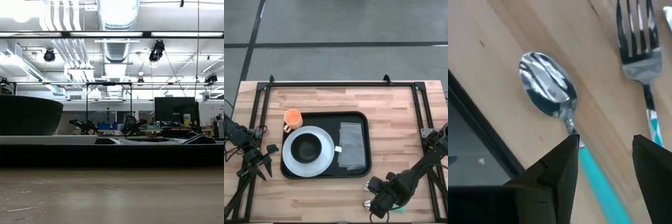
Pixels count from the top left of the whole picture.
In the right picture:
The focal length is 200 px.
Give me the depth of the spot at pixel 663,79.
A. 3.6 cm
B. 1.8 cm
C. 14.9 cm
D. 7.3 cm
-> C
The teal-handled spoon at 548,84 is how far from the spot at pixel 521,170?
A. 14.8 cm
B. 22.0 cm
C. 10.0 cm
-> C
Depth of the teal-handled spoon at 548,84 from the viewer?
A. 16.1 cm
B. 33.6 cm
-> A
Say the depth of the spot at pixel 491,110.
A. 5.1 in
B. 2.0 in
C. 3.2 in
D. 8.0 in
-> D
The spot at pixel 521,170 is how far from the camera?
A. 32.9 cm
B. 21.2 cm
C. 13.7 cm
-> B
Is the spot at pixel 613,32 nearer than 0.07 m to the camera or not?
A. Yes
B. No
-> B
